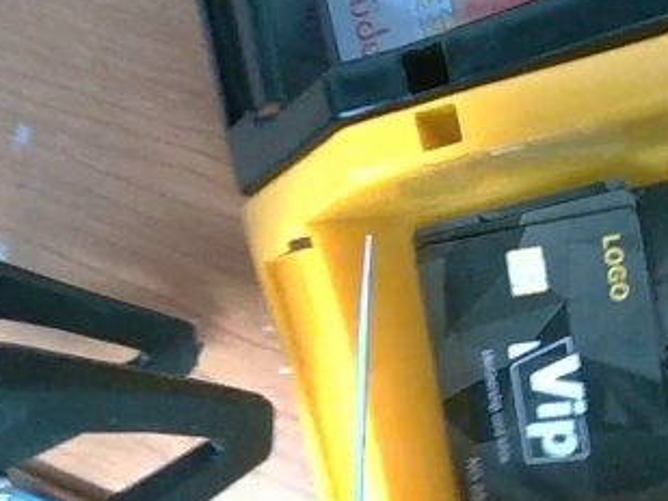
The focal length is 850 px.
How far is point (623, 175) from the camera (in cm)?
18.9
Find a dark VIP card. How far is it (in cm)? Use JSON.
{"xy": [537, 292], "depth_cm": 20.0}
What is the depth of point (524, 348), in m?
0.203
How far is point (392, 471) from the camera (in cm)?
18.5
